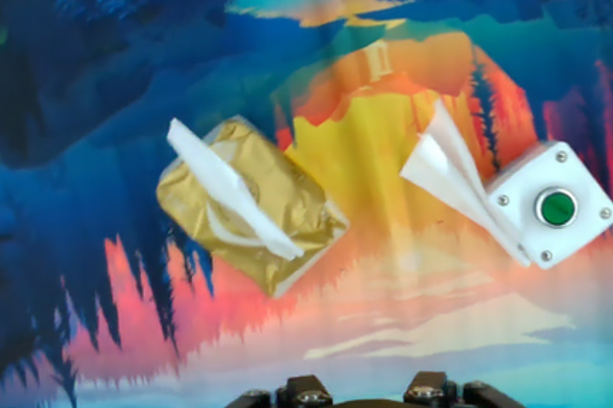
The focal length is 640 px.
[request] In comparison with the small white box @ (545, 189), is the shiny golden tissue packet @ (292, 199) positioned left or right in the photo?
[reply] left
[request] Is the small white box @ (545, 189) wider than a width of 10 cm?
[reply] nope
